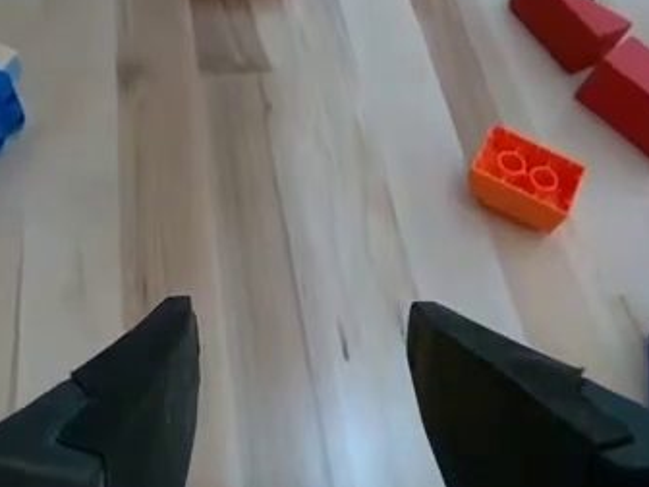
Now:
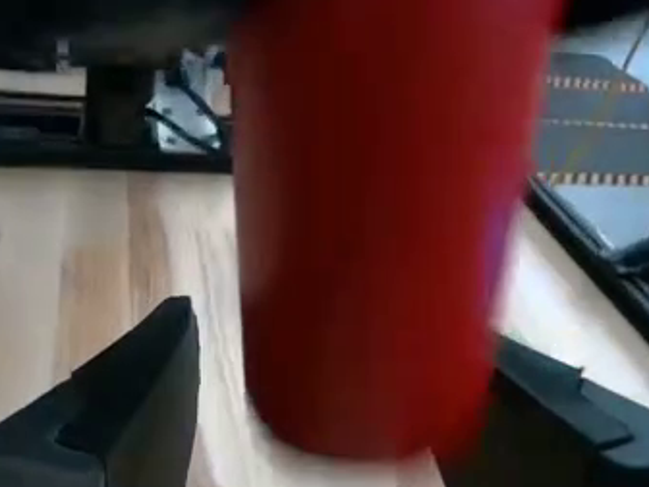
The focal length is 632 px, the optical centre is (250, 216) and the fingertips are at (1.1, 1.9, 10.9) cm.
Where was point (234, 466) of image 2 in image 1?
[285, 45]
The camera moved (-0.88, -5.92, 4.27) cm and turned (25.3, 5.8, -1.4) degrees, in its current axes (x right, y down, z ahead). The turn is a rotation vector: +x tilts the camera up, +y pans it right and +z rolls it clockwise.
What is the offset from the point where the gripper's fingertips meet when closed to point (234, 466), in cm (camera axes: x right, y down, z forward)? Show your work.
In image 1: (285, 45)
Lens distortion: small
Corrected for the turn = (285, 45) rotated by (-25.3, -5.8, 1.4) degrees = (221, 330)
Shift in y = 330 - 466 = -136 px
Pixels from centre = 330 - 216 = 114 px
Depth = (focal length · move down - pixels from centre · move ahead) / shift = (632 · (-5.92) - 114 · 4.27) / (-136) = (-3741.44 - 486.78) / (-136) = -4228.22 / (-136) = 31.1 cm
Right of the camera = (x - centre x) · depth / focal length = (234 - 250) · 31.1 / 632 = -0.8 cm
Down from the camera = (y - centre y) · depth / focal length = (466 - 216) · 31.1 / 632 = 12.3 cm
From the fingertips = (right, down, depth) - fingertips = (-0.8, 12.3, 31.1) - (1.1, 1.9, 10.9) = (-1.9, 10.4, 20.2) cm
Would closing now pinch that exact spot? no
